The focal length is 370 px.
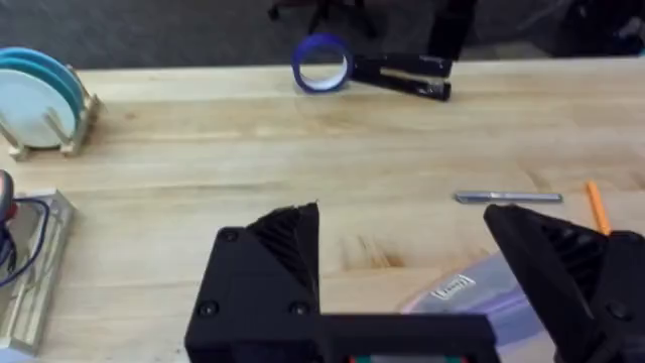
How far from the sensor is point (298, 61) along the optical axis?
1.880ft

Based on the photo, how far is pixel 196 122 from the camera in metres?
0.576

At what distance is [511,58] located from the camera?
7.297ft

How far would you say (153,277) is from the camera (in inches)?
16.57

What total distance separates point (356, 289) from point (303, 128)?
0.876ft

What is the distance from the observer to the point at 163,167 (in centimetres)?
51.8

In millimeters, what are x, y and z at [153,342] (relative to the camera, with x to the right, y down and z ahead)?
(-171, 162, 379)

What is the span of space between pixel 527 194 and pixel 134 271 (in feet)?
1.664

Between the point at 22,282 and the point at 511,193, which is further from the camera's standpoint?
the point at 511,193

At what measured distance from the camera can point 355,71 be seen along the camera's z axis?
25.03 inches

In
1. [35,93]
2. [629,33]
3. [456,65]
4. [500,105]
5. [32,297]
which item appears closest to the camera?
[32,297]

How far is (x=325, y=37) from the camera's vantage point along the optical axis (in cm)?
55.8

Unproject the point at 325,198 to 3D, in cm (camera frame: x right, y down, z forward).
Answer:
(0.7, 1.7, 49.1)

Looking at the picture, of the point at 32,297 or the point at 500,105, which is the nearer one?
the point at 32,297

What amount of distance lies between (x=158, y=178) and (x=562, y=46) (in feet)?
8.828

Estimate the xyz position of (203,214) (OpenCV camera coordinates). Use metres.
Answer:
(-0.150, 0.037, 0.474)

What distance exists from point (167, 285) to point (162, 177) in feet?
0.528

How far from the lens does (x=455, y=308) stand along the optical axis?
0.334 m

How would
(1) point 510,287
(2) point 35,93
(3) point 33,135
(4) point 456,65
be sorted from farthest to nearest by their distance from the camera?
(4) point 456,65
(3) point 33,135
(2) point 35,93
(1) point 510,287

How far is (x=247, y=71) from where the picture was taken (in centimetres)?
66.0

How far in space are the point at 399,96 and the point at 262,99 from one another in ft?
0.761

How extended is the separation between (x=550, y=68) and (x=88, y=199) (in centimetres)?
80.0

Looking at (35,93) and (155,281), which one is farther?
(35,93)
